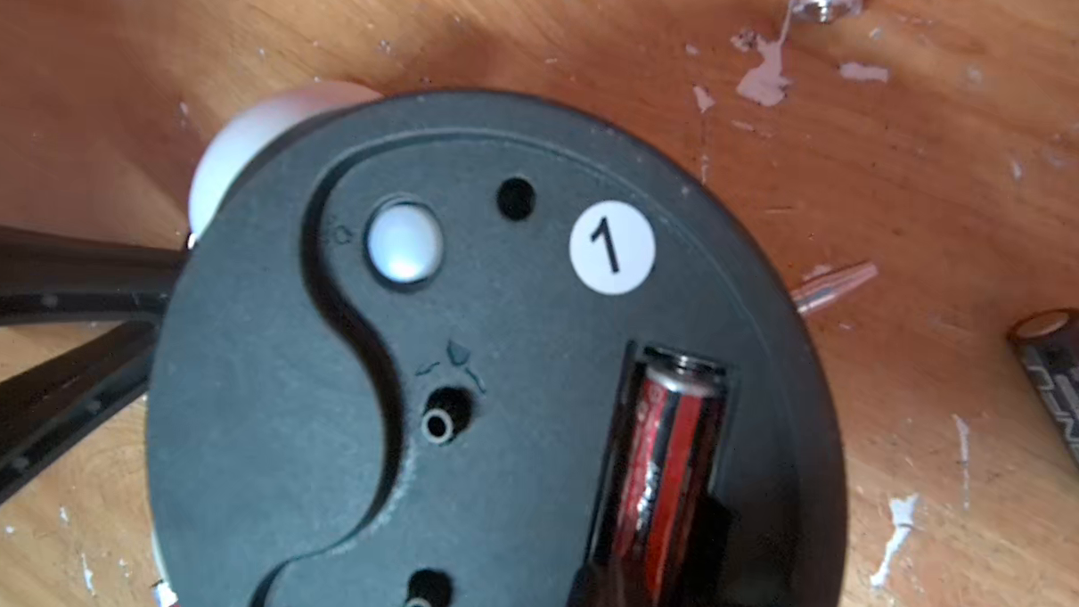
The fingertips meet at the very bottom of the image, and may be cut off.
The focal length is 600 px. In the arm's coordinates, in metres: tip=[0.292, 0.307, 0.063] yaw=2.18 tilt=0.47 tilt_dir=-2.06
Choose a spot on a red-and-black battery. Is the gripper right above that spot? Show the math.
Red-and-black battery: at (666, 456)
Where the gripper would land: (660, 471)
Gap right in the image ≈ 0.008 m
Gap up in the image ≈ 0.022 m
Image right, in the arm's axes = (cos(yaw), sin(yaw)) = (cos(2.18), sin(2.18)) = (-0.572, 0.820)
Image up, in the arm's axes = (-sin(yaw), cos(yaw)) = (-0.820, -0.572)
Move = gap right × image right + gap up × image up = 0.008 × (-0.572, 0.820) + 0.022 × (-0.820, -0.572) = (-0.023, -0.006) m
New position = tip + move = (0.292, 0.307) + (-0.023, -0.006) = (0.269, 0.301) m
Length of the move = √((-0.023)² + (-0.006)²) = 0.024 m
Lined up (within 0.02 m)? 0.024 ≥ 0.02, so no
